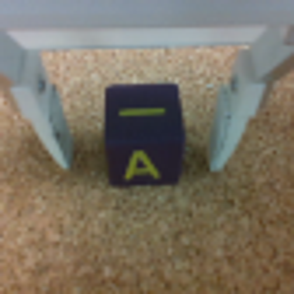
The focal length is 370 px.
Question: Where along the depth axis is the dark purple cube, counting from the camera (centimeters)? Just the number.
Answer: 16.0

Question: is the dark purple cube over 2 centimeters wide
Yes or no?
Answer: Yes

